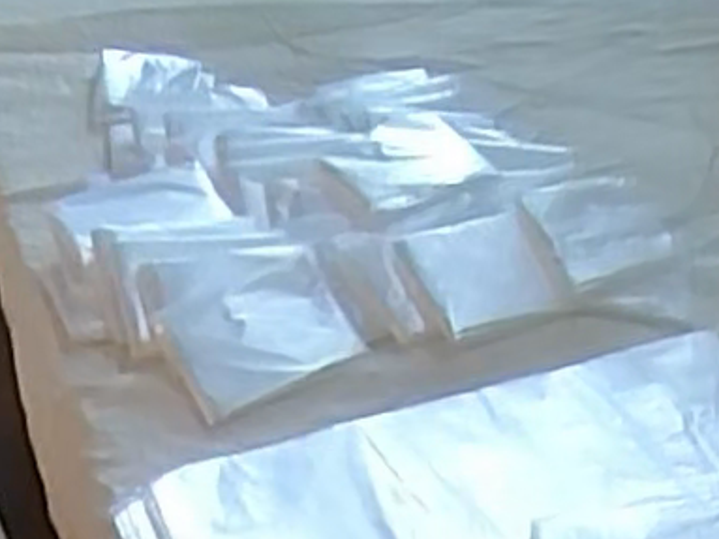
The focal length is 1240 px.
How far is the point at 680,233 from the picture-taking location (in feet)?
2.336

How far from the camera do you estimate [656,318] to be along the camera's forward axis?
645 millimetres

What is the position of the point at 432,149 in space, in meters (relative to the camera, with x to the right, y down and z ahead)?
(0.042, -0.067, 0.699)

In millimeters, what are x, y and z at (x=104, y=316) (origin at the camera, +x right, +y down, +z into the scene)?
(-122, 24, 624)

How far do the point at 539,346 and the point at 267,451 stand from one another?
0.149 meters

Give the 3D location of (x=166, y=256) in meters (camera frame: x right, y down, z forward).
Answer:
(-0.093, -0.006, 0.631)

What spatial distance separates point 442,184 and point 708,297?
16.0 cm

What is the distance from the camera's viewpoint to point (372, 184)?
674mm

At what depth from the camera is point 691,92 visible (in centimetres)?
86.6

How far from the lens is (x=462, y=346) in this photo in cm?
61.7

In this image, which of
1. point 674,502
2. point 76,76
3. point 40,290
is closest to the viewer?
point 674,502

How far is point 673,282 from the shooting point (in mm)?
663

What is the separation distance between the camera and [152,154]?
740 millimetres

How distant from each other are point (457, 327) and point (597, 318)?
0.256ft

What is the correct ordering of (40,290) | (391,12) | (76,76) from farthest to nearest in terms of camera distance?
(391,12)
(76,76)
(40,290)

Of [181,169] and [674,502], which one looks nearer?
[674,502]

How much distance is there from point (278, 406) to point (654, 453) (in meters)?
0.176

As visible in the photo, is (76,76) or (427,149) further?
(76,76)

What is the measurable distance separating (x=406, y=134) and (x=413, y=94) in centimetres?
7.2

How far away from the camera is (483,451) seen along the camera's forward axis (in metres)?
0.564

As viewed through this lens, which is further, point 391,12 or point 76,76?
point 391,12

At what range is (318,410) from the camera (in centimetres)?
58.4

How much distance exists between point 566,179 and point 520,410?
6.38 inches
